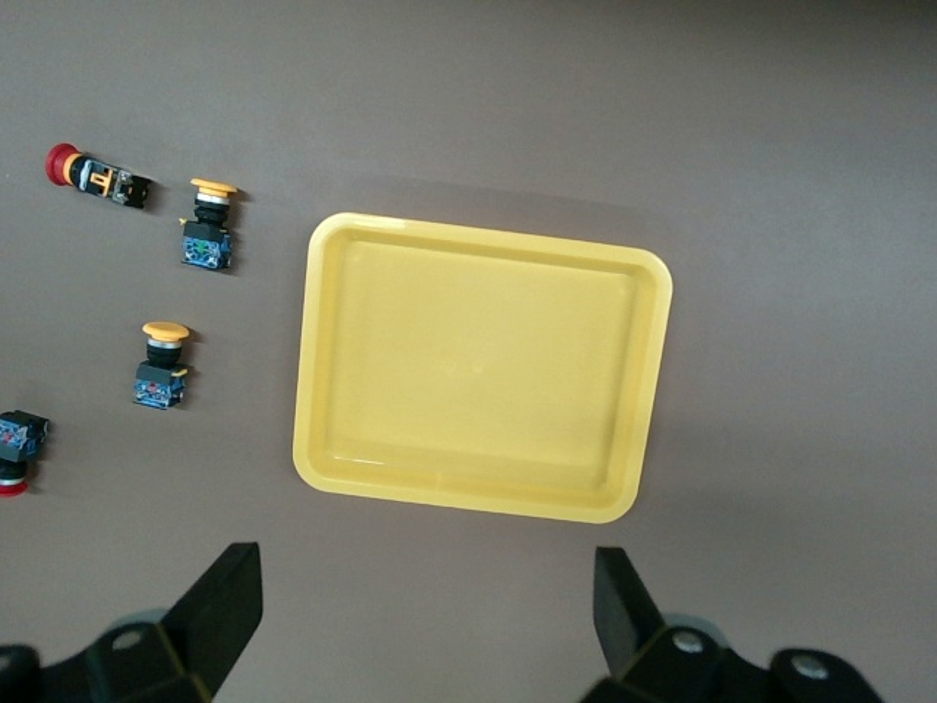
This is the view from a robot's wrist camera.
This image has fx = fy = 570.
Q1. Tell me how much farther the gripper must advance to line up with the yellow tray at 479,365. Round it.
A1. 15 inches

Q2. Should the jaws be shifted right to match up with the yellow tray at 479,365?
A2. yes

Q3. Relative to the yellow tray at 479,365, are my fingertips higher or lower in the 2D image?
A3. lower

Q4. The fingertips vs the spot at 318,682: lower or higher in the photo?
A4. higher

